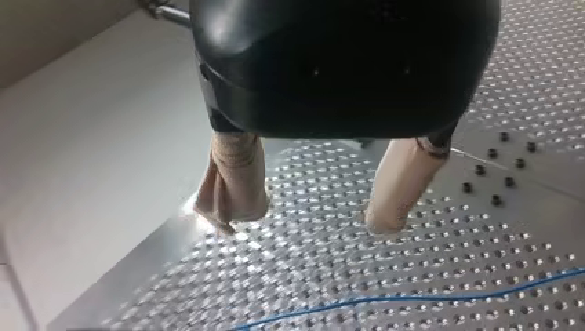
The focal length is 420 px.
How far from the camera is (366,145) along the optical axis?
1.673 ft

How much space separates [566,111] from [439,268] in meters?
0.27

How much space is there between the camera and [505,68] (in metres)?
0.56

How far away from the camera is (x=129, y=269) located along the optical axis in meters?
0.45

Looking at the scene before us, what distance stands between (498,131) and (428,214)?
0.15m

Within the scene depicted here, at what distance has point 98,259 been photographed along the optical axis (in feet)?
1.54

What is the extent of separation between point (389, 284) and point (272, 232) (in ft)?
0.44

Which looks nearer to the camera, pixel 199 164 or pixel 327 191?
pixel 327 191

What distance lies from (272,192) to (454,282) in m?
0.21

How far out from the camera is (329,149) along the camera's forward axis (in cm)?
51.7

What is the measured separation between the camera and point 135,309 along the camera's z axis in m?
0.42

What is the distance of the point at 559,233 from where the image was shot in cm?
39.4

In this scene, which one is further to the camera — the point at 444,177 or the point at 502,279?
the point at 444,177

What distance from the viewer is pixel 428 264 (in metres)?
0.40

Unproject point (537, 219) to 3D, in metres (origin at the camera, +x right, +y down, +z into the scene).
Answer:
(0.232, 0.040, 0.407)

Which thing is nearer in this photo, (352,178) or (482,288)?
(482,288)

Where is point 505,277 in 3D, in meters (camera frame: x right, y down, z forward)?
(0.186, 0.089, 0.375)

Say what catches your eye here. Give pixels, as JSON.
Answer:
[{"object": "blue cable", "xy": [415, 298]}]
